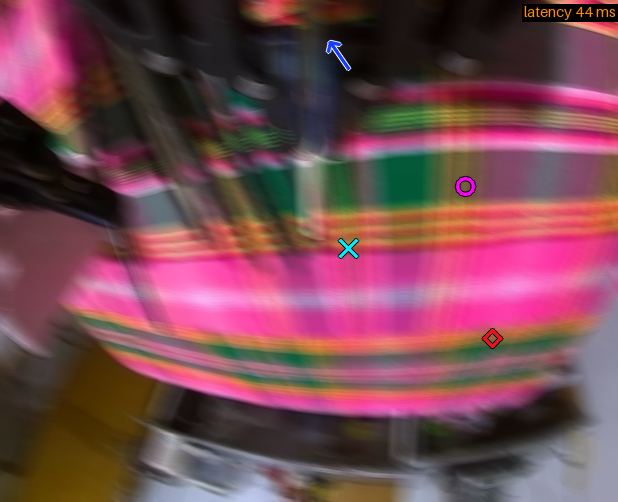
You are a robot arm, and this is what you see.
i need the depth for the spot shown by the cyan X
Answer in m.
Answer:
0.206 metres.
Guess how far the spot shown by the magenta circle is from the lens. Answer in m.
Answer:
0.160 metres.
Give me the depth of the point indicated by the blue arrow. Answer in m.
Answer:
0.063 metres.
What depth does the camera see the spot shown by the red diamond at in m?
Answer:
0.251 metres.
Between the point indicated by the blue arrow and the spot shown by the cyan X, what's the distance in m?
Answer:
0.153 metres.
